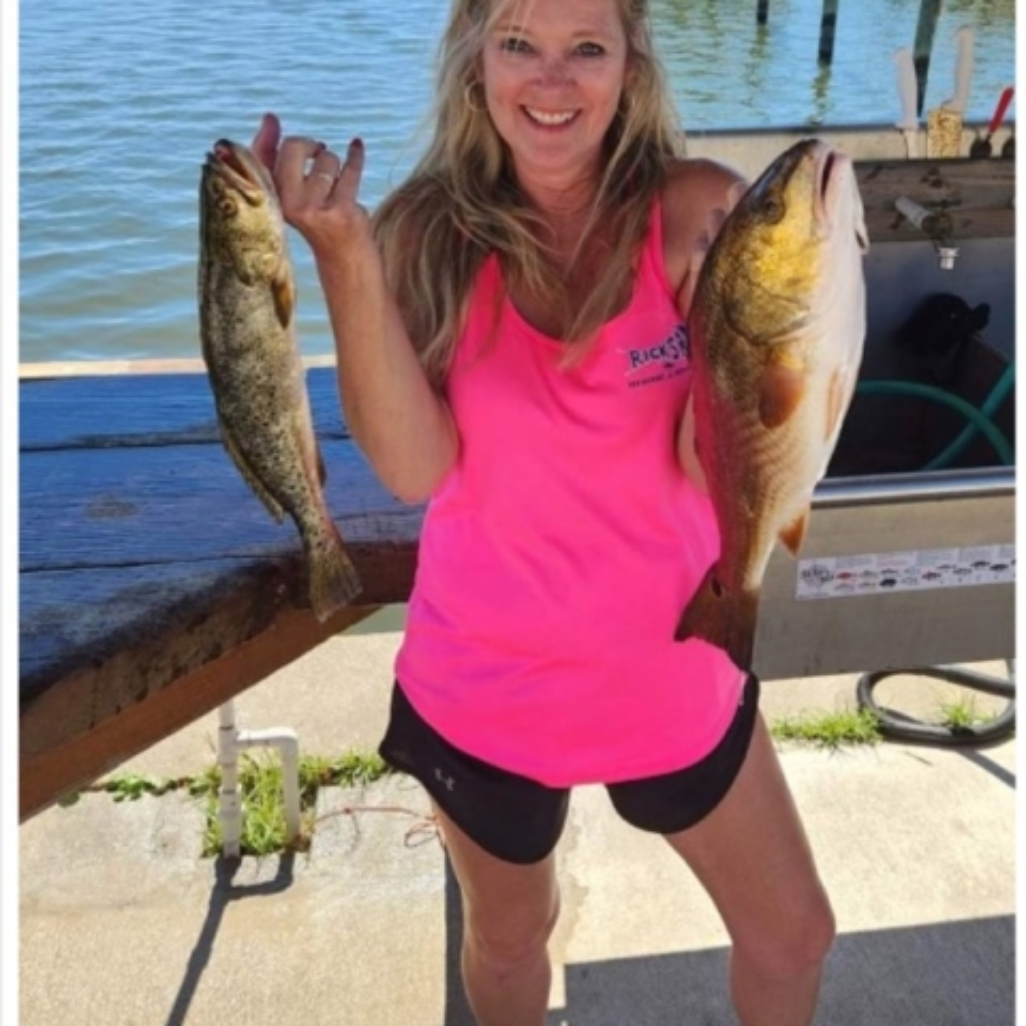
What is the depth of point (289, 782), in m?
3.328
